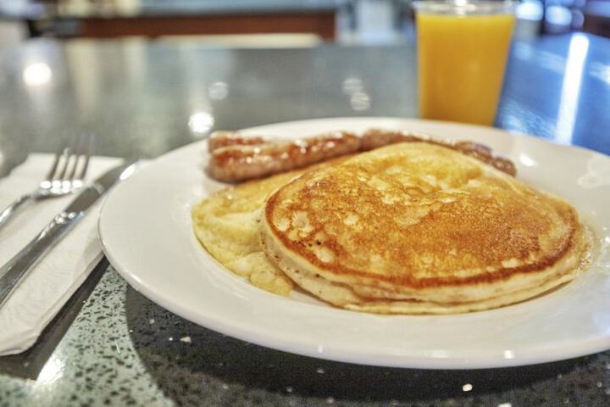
What's the depth to the orange juice?
[A] 30.4 inches
[B] 20.1 inches
[C] 13.2 inches
=> B
How much is the width of the orange juice?
[A] 0.6 inches
[B] 0.3 inches
[C] 2.7 inches
[D] 1.3 inches
=> C
Can you tell how far the fork tines is from the camera?
[A] 10.7 inches
[B] 3.7 inches
[C] 6.3 inches
[D] 18.1 inches
=> D
Can you estimate how long the pancake @ column 421, row 234 is?
[A] 5.3 inches
[B] 2.7 inches
=> A
